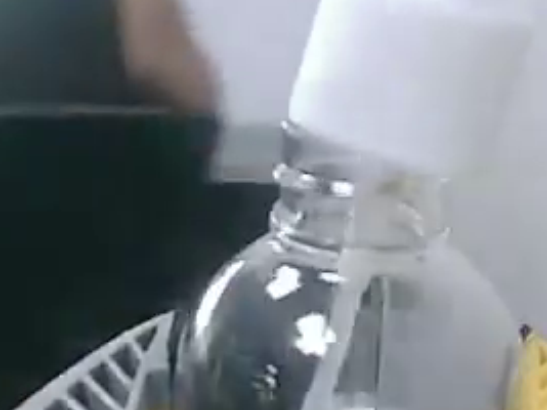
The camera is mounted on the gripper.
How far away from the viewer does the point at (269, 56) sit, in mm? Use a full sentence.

The point at (269, 56) is at a depth of 1663mm.

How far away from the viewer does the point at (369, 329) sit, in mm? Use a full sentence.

The point at (369, 329) is at a depth of 107mm.

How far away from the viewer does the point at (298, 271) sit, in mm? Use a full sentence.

The point at (298, 271) is at a depth of 111mm.

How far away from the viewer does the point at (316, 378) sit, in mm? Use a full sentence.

The point at (316, 378) is at a depth of 107mm.

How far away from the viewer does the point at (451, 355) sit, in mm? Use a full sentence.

The point at (451, 355) is at a depth of 110mm.

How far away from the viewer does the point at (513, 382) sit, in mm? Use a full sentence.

The point at (513, 382) is at a depth of 116mm.

